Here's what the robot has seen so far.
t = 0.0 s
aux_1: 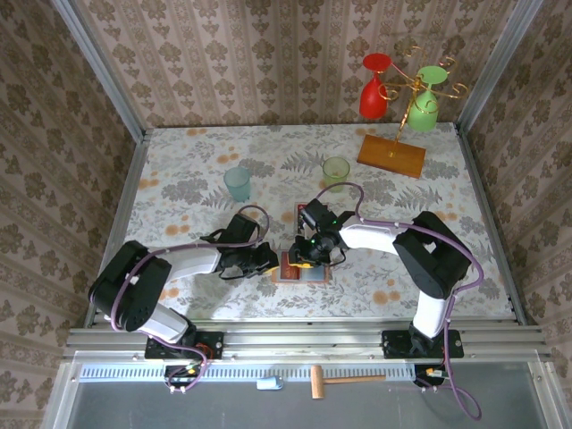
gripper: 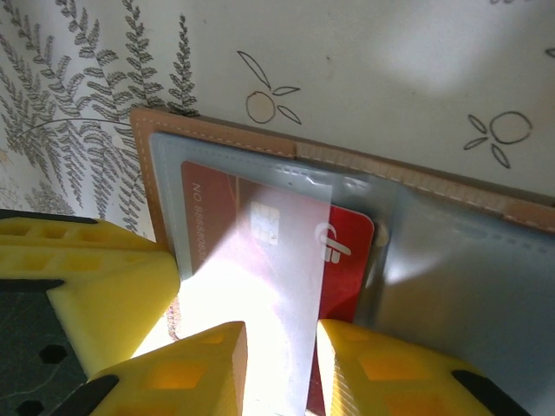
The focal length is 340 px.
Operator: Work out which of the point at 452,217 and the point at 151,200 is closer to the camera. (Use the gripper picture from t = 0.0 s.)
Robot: the point at 452,217
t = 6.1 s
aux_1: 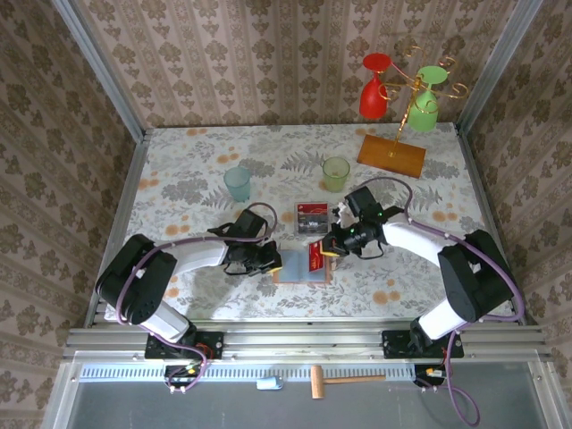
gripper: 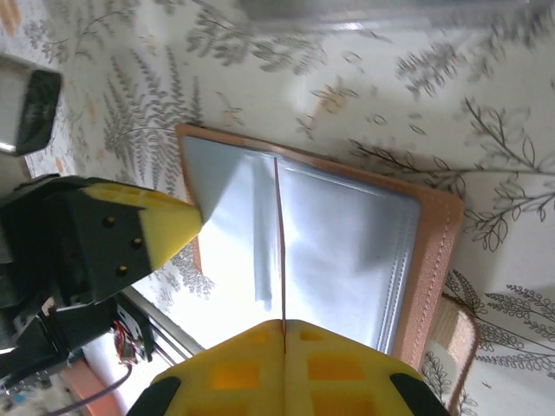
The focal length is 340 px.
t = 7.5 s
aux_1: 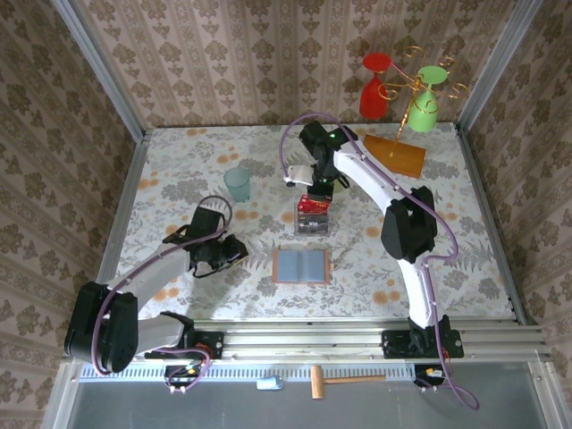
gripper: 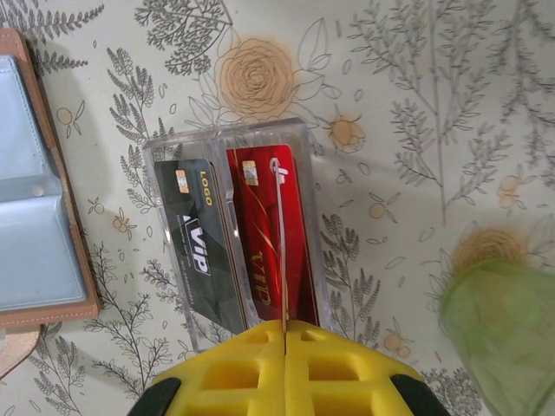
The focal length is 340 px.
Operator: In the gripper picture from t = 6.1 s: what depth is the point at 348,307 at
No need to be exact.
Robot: 149 millimeters
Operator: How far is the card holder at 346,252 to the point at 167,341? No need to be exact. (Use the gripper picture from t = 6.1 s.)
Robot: 289 millimeters
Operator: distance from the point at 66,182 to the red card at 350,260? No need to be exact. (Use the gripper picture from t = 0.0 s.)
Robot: 148 millimeters
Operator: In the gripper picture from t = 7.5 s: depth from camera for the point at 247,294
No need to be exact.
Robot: 150 millimeters
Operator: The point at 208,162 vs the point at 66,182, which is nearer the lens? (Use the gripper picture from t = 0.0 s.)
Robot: the point at 208,162
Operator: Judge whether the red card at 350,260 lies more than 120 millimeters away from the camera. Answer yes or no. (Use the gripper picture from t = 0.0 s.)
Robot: no
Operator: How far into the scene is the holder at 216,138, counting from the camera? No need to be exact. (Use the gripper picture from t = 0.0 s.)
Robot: 88 millimeters
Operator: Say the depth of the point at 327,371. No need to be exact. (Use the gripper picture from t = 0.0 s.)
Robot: 81 millimeters
